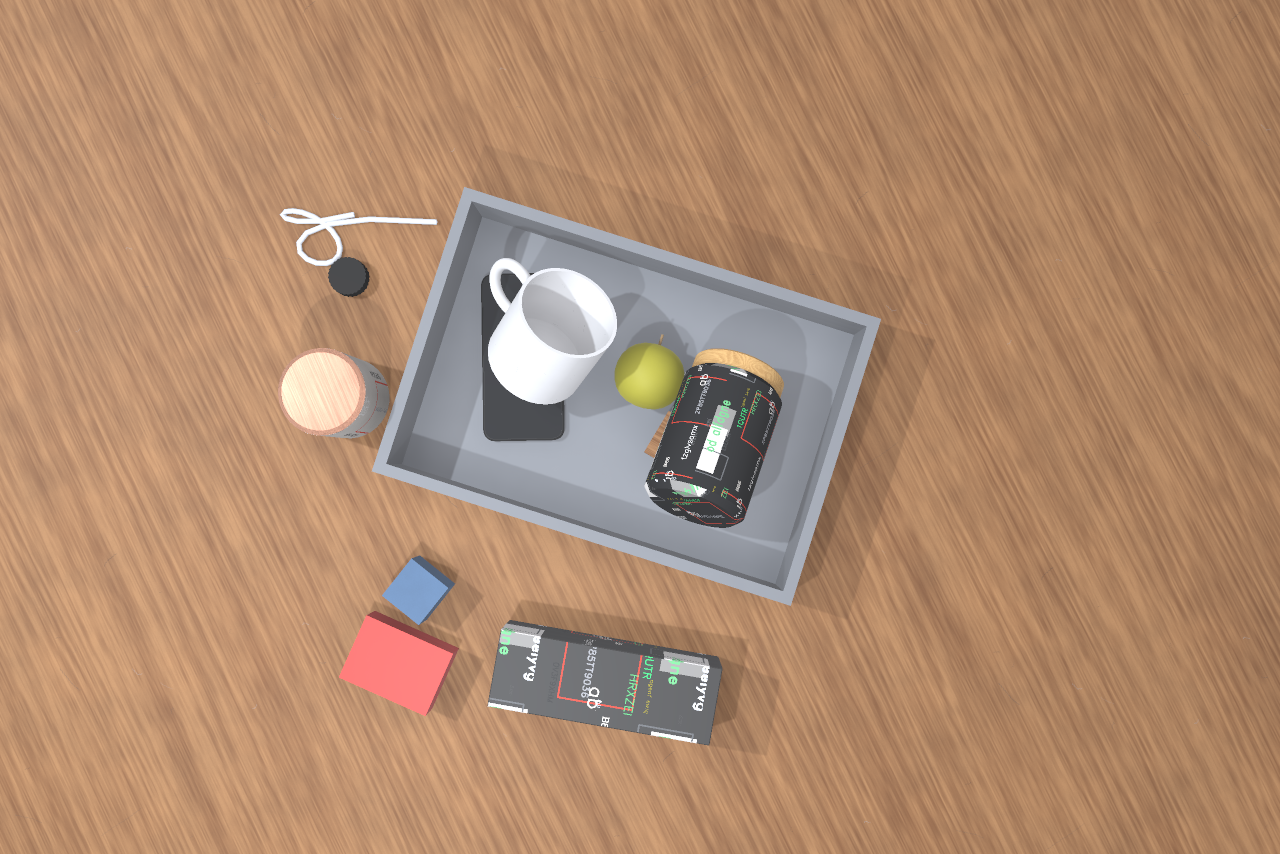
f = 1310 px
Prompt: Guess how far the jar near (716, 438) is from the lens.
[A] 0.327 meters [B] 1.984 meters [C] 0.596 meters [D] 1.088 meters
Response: [D]

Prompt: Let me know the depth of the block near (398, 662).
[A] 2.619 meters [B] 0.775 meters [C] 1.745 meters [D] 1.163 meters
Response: [D]

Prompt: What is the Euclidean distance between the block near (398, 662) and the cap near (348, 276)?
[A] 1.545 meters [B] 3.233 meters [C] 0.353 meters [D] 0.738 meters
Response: [C]

